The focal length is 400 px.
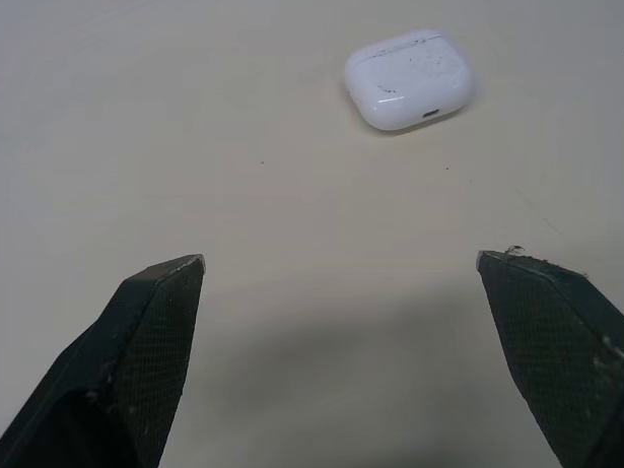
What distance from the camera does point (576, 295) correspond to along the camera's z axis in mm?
68

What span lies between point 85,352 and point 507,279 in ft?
0.270

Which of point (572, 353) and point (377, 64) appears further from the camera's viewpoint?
point (377, 64)

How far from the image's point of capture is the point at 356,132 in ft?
0.571

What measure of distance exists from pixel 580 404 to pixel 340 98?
0.152 meters

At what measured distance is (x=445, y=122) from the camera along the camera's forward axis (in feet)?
0.565

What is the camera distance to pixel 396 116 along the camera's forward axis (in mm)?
160

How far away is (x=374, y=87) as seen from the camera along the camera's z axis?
16.1cm

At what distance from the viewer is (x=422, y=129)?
0.172 metres

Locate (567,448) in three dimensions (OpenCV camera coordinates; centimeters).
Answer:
(4.3, 3.6, 6.7)

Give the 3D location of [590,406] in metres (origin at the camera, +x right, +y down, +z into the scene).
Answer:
(0.044, 0.027, 0.062)

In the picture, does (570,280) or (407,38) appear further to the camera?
(407,38)

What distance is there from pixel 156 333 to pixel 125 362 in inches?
0.40

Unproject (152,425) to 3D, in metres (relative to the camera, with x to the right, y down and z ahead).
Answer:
(-0.027, 0.032, 0.067)

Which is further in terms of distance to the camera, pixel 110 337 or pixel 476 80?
pixel 476 80

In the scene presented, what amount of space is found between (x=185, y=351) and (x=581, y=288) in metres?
0.076

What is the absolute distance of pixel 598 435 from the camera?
0.199 ft

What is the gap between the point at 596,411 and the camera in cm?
6.1

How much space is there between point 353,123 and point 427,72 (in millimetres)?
36

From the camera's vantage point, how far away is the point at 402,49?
0.550 feet

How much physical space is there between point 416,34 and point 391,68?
0.96 inches
